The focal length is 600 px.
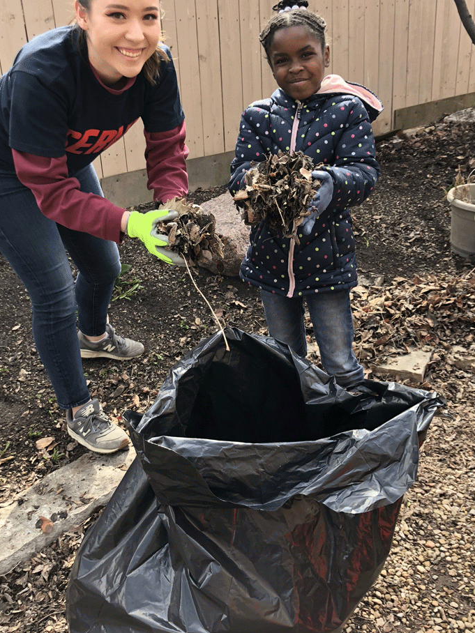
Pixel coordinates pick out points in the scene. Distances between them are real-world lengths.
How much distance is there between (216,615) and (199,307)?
2.29m

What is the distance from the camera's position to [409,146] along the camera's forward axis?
5.94 metres

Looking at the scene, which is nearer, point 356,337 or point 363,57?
point 356,337

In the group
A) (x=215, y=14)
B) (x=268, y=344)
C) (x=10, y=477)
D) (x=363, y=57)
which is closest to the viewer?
(x=268, y=344)

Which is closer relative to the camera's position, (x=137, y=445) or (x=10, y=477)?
(x=137, y=445)

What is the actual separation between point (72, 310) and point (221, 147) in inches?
122

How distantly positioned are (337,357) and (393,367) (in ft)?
2.58

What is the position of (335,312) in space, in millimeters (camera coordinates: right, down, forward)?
(345, -14, 2132)

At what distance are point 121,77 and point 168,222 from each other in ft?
1.83

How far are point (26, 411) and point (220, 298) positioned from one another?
1306 mm

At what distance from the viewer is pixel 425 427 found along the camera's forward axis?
1.44 meters

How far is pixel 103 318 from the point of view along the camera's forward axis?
2883 millimetres

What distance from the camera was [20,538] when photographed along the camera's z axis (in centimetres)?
203

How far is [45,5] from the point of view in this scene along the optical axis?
3771mm

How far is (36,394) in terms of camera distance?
2797mm

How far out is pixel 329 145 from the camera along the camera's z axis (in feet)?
6.32

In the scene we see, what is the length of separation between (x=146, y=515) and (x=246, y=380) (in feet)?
1.61

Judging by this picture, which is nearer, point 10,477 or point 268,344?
point 268,344

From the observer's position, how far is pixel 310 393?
5.37 ft

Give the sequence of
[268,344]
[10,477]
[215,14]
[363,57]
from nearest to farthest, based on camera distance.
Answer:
[268,344], [10,477], [215,14], [363,57]

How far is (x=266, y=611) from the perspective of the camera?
4.25 feet

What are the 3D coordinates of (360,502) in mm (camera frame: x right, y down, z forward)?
(255, 387, 1272)

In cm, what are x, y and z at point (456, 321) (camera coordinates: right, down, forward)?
(116, 3, 323)
